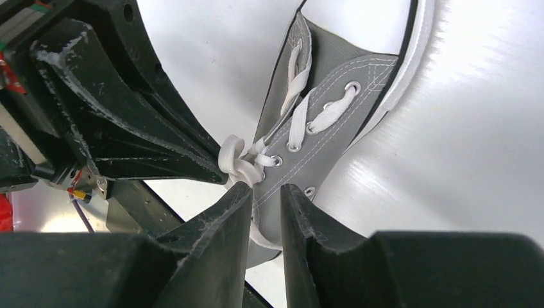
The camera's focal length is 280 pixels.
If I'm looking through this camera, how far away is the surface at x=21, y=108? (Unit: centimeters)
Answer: 11.9
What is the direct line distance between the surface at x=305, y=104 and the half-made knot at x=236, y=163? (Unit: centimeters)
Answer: 5.8
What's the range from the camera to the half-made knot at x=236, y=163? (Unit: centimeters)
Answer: 18.1
